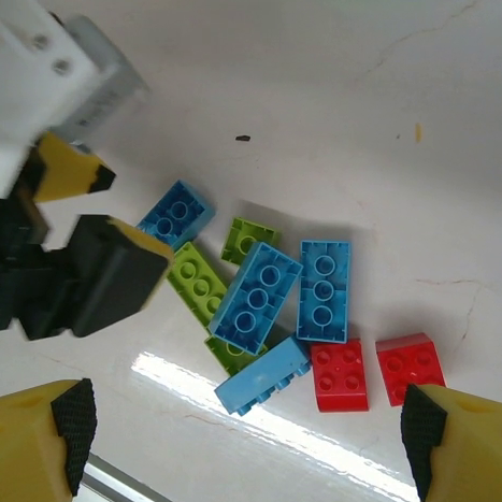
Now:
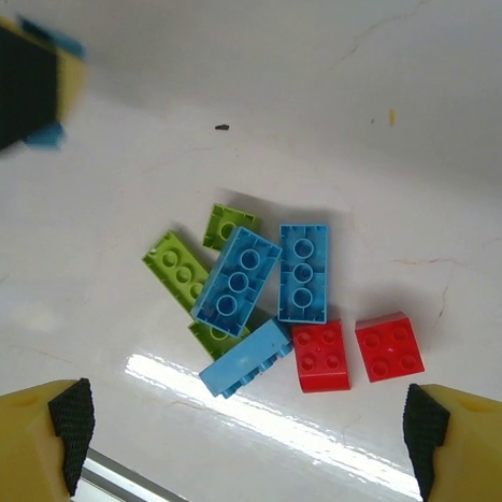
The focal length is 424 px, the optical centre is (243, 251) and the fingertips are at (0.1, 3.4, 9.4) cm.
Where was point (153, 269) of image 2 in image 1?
[170, 280]
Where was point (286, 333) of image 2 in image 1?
[305, 352]
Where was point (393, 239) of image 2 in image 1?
[417, 258]
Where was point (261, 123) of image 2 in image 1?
[283, 135]
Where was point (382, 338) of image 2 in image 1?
[405, 362]
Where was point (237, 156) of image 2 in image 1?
[257, 168]
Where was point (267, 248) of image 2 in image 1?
[287, 264]
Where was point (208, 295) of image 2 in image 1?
[226, 311]
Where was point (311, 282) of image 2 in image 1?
[331, 300]
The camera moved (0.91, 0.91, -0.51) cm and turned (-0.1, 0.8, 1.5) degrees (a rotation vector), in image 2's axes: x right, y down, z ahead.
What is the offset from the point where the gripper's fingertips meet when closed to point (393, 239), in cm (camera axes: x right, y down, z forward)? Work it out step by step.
Match in image 1: (417, 258)
Lens distortion: small
With the camera's turn undone = (417, 258) rotated by (0.1, -0.8, -1.5) degrees = (410, 253)
Disparity in x = 410 - 393 = 17 px
Pixels from centre = 410 - 243 = 167 px
Depth = (focal length * move right - pixels from centre * move ahead) / disparity = (424 * 0.91 - 167 * (-0.51)) / 17 = (385.84 - (-85.17)) / 17 = 471.01 / 17 = 27.7 cm
Right of the camera = (x - centre x) * depth / focal length = (393 - 243) * 27.7 / 424 = 9.8 cm
Down from the camera = (y - centre y) * depth / focal length = (239 - 251) * 27.7 / 424 = -0.8 cm
From the fingertips = (right, down, depth) - fingertips = (9.8, -0.8, 27.7) - (0.1, 3.4, 9.4) = (9.7, -4.2, 18.3) cm
Is that point where the fingertips would close? no
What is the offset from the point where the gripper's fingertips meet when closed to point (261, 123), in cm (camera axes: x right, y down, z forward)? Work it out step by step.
Match in image 1: (283, 135)
Lens distortion: small
With the camera's turn undone = (283, 135) rotated by (0.1, -0.8, -1.5) degrees = (274, 133)
Disparity in x = 274 - 261 = 13 px
Pixels from centre = 274 - 243 = 31 px
Depth = (focal length * move right - pixels from centre * move ahead) / disparity = (424 * 0.91 - 31 * (-0.51)) / 13 = (385.84 - (-15.81)) / 13 = 401.65 / 13 = 30.9 cm
Right of the camera = (x - centre x) * depth / focal length = (261 - 243) * 30.9 / 424 = 1.3 cm
Down from the camera = (y - centre y) * depth / focal length = (123 - 251) * 30.9 / 424 = -9.3 cm
From the fingertips = (right, down, depth) - fingertips = (1.3, -9.3, 30.9) - (0.1, 3.4, 9.4) = (1.2, -12.7, 21.5) cm
Is that point where the fingertips would close? no
